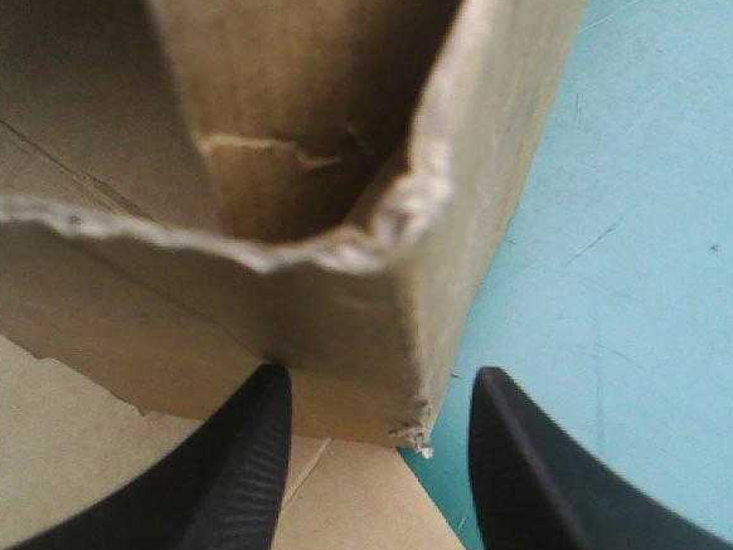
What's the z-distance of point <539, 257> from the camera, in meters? 0.24 m
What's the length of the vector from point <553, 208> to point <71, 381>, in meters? 0.19 m
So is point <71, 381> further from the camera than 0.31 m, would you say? no
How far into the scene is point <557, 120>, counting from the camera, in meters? 0.25 m
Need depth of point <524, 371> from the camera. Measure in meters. 0.23 m
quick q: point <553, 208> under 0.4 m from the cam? yes
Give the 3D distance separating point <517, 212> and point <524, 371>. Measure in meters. 0.06 m
